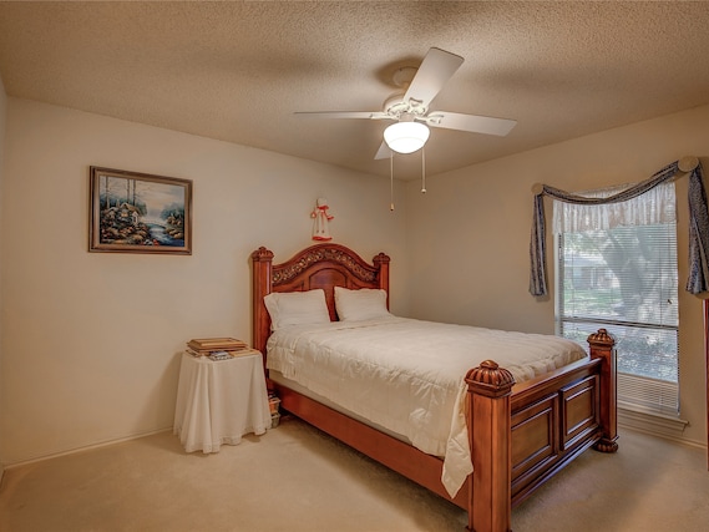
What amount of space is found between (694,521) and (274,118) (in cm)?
351

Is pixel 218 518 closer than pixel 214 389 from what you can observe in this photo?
Yes

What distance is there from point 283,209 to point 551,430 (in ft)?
9.38

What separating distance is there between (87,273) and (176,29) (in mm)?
1853

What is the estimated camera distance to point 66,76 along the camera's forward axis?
90.0 inches

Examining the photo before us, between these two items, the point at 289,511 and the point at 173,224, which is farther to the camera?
the point at 173,224

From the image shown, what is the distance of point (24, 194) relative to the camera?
2.53 m

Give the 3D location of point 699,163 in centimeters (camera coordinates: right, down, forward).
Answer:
(246, -73, 288)

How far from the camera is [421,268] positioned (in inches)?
192

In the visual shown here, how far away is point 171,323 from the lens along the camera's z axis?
3.14 metres

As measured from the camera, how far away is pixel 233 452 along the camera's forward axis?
107 inches

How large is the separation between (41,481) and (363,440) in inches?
77.7

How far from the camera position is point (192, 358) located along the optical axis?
114 inches

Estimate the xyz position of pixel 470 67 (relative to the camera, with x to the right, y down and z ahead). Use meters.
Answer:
(0.67, -1.16, 2.30)

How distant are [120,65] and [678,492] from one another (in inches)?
159

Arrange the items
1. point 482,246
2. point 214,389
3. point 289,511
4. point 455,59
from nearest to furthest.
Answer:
1. point 455,59
2. point 289,511
3. point 214,389
4. point 482,246

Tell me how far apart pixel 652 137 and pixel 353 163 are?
2594 millimetres

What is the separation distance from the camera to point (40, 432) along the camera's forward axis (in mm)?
2562

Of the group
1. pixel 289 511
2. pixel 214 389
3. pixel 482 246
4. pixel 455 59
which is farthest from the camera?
pixel 482 246

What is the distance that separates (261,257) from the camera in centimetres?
354

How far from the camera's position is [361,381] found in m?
2.38

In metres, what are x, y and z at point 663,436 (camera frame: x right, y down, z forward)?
(2.35, 1.30, 3.07)
